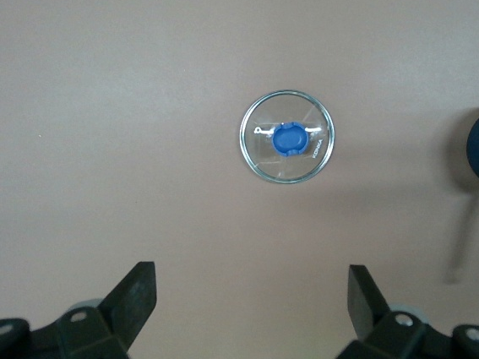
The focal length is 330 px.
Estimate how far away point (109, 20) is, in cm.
56.7
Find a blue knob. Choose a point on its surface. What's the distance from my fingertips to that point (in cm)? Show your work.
Where the fingertips would meet: at (252, 283), depth ≈ 16.4 cm
Blue knob: at (290, 137), depth ≈ 54.8 cm
Ahead = object depth - fingertip depth = 54.8 - 16.4 = 38.4 cm
Right of the fingertips ≈ 3.9 cm
Down from the fingertips ≈ -10.0 cm
Straight-line distance = √(ahead² + right² + down²) = √(38.4² + 3.9² + (-10.0)²) = 39.9 cm
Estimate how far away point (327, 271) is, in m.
0.639
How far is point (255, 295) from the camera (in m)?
0.640
